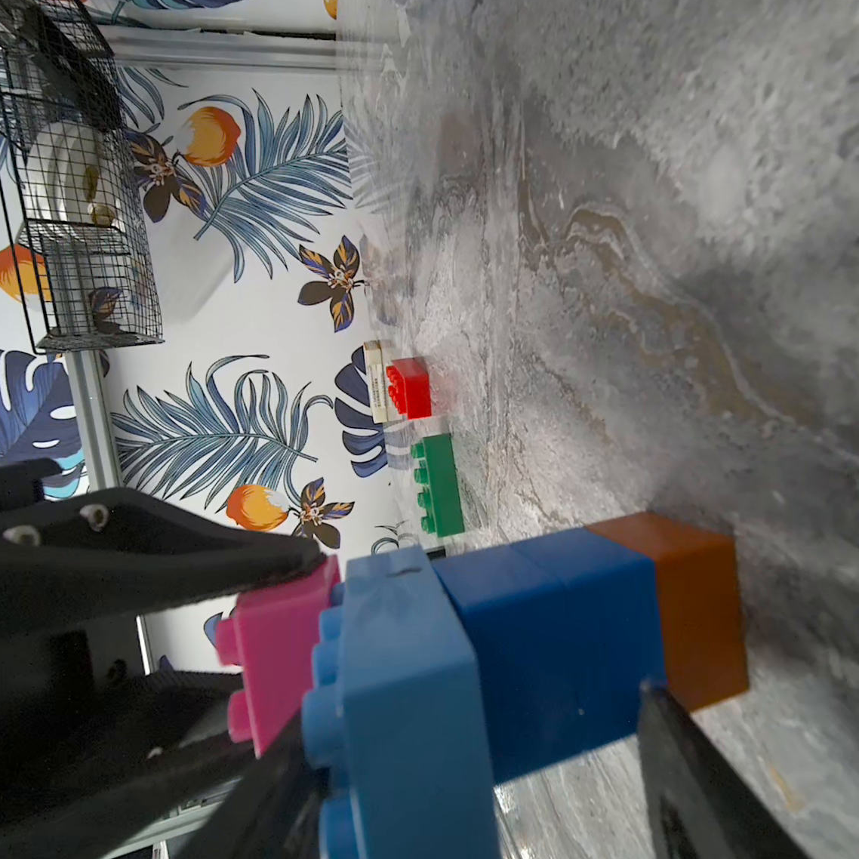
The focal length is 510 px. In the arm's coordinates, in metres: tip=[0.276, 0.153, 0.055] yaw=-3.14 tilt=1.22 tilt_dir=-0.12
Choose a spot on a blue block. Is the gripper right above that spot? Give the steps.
Blue block: at (543, 657)
Spot straight below the gripper: (725, 650)
Gap right in the picture ~ 0.002 m
Gap up in the picture ~ 0.014 m
Picture right, in the arm's axes = (cos(yaw), sin(yaw)) = (cos(-3.14), sin(-3.14)) = (-1.000, -0.002)
Picture up, in the arm's axes = (-sin(yaw), cos(yaw)) = (0.002, -1.000)
Move = gap right * picture right + gap up * picture up = 0.002 * (-1.000, -0.002) + 0.014 * (0.002, -1.000) = (-0.002, -0.014) m
New position = tip + move = (0.276, 0.153) + (-0.002, -0.014) = (0.274, 0.139) m
Length of the move = sqrt((-0.002)**2 + (-0.014)**2) = 0.014 m
Lined up (within 0.02 m)? 0.014 < 0.02, so yes
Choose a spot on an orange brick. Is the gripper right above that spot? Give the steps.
Orange brick: at (700, 610)
Spot straight below the gripper: (725, 650)
Gap right in the picture ~ 0.003 m
Gap up in the picture ~ 0.015 m
Picture right, in the arm's axes = (cos(yaw), sin(yaw)) = (cos(-3.14), sin(-3.14)) = (-1.000, -0.002)
Picture up, in the arm's axes = (-sin(yaw), cos(yaw)) = (0.002, -1.000)
Move = gap right * picture right + gap up * picture up = 0.003 * (-1.000, -0.002) + 0.015 * (0.002, -1.000) = (-0.003, -0.015) m
New position = tip + move = (0.276, 0.153) + (-0.003, -0.015) = (0.273, 0.138) m
Length of the move = sqrt((-0.003)**2 + (-0.015)**2) = 0.015 m
Lined up (within 0.02 m)? 0.015 < 0.02, so yes
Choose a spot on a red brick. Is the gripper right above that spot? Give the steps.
Red brick: at (410, 387)
Spot straight below the gripper: (725, 650)
Gap right in the picture ~ -0.302 m
Gap up in the picture ~ -0.021 m (measured in the arm's xy plane; from this camera angle, the point appears above the landing spot)
Picture right, in the arm's axes = (cos(yaw), sin(yaw)) = (cos(-3.14), sin(-3.14)) = (-1.000, -0.002)
Picture up, in the arm's axes = (-sin(yaw), cos(yaw)) = (0.002, -1.000)
Move = gap right * picture right + gap up * picture up = -0.302 * (-1.000, -0.002) + (-0.021) * (0.002, -1.000) = (0.302, 0.022) m
New position = tip + move = (0.276, 0.153) + (0.302, 0.022) = (0.578, 0.175) m
Length of the move = sqrt(0.302**2 + 0.022**2) = 0.303 m
Lined up (within 0.02 m)? 0.303 >= 0.02, so no
